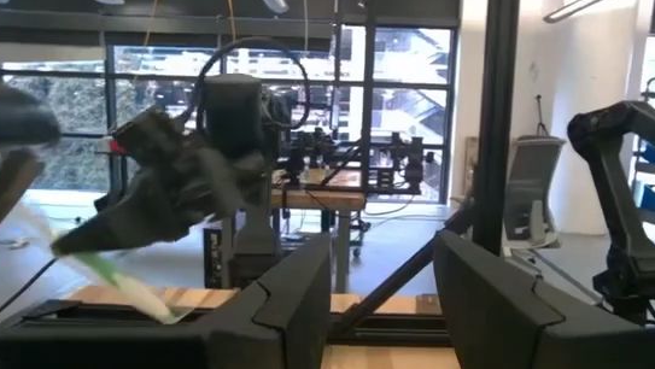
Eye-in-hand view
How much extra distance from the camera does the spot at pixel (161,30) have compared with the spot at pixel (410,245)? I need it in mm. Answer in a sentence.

Behind the spot at pixel (410,245), at a greater camera distance, sits the spot at pixel (161,30), by 973 mm.

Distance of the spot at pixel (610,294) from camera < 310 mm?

No

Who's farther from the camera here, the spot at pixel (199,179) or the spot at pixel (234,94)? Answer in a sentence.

Between the spot at pixel (199,179) and the spot at pixel (234,94), the greater distance from the camera belongs to the spot at pixel (234,94).

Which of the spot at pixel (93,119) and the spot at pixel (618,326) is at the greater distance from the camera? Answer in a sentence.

Between the spot at pixel (93,119) and the spot at pixel (618,326), the more distant from the lens is the spot at pixel (93,119).

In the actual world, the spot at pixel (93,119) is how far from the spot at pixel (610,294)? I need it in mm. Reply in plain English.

Straight-line distance, the spot at pixel (93,119) to the spot at pixel (610,294): 5198 mm.

